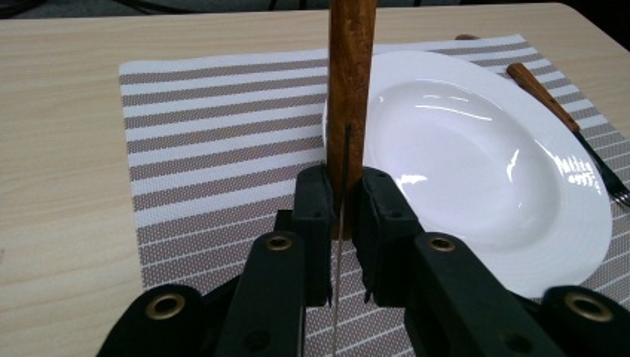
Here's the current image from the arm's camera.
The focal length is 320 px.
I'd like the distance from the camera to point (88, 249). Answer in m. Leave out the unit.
0.182

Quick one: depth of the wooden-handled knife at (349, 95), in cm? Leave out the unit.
8.4

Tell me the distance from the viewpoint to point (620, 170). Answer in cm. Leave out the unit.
29.8

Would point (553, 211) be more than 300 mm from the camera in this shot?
no

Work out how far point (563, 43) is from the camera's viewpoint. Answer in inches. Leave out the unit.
16.3

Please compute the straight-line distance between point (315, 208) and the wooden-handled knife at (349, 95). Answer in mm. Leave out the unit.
31

